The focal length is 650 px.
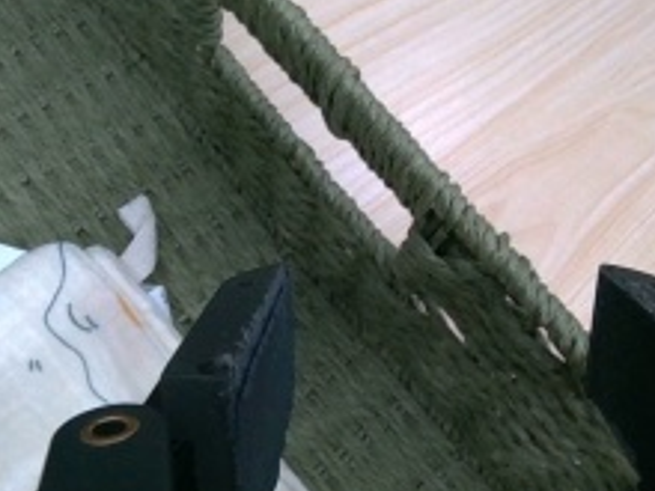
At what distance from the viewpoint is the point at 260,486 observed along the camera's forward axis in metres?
0.08

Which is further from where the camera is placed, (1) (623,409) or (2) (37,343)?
(2) (37,343)

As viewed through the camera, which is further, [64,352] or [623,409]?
[64,352]

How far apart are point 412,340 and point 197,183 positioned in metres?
0.11

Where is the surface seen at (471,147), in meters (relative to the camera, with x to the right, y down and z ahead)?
(0.064, -0.043, 0.281)

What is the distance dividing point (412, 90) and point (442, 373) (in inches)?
5.71

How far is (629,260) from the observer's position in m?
0.27

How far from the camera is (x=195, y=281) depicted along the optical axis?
0.24m

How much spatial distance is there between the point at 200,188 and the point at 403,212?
0.08 meters

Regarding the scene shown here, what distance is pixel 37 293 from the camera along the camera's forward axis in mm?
207

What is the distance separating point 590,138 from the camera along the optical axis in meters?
0.29

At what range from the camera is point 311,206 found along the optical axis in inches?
7.83

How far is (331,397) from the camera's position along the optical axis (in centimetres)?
22.5

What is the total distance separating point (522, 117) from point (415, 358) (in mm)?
141

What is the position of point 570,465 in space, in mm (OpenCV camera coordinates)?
(61, 55, 155)

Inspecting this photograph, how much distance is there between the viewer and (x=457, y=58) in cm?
29.9

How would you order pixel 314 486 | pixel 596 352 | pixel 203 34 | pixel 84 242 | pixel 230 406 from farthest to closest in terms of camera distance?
pixel 84 242 → pixel 314 486 → pixel 203 34 → pixel 596 352 → pixel 230 406

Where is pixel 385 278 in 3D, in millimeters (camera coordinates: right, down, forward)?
(17, 9, 180)

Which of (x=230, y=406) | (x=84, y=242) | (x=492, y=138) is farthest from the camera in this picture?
(x=492, y=138)

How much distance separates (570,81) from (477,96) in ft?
0.16

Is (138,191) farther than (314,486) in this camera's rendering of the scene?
Yes

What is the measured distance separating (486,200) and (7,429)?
19.2 centimetres

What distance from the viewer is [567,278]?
26.2 cm
